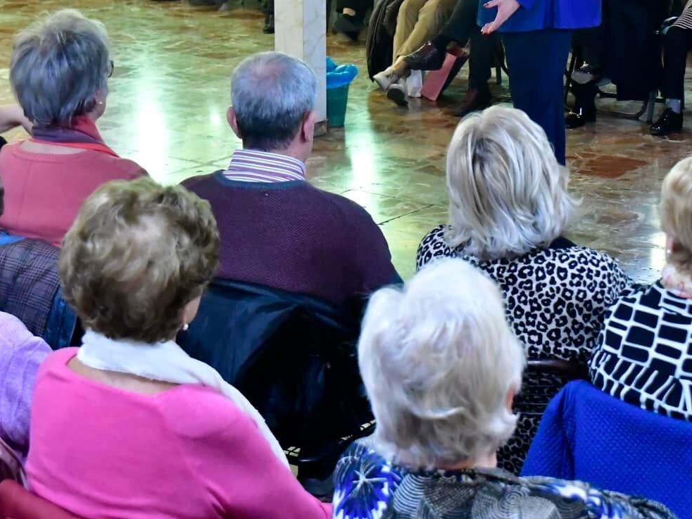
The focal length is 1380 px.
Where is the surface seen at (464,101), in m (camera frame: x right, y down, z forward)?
(0.57, -0.75, 6.55)

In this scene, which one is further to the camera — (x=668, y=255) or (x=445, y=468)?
(x=668, y=255)

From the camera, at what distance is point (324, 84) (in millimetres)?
5999

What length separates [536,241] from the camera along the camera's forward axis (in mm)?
2436

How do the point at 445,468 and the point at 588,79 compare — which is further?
the point at 588,79

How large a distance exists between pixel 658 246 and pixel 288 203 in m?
2.34

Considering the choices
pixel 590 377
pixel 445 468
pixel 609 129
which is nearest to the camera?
pixel 445 468

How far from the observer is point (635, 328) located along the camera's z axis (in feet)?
6.78

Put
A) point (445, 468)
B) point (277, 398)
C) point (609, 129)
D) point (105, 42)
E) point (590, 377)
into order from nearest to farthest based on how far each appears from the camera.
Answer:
point (445, 468) → point (590, 377) → point (277, 398) → point (105, 42) → point (609, 129)

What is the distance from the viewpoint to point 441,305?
5.30 feet

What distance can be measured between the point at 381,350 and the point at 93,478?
0.43 meters

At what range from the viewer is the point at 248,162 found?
278cm

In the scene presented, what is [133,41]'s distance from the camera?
27.0 ft

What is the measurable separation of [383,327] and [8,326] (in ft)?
2.32

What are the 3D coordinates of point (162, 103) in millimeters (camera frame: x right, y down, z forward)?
(-874, -742, 6581)

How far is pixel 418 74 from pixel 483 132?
4395 millimetres

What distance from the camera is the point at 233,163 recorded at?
9.16 feet

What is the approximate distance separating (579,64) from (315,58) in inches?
54.0

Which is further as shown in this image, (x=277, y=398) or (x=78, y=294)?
(x=277, y=398)

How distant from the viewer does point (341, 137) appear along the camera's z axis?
238 inches

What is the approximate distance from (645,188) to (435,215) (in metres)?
0.93

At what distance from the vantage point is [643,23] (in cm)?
629

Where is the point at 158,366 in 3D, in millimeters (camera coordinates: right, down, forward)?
(-247, 140, 1842)
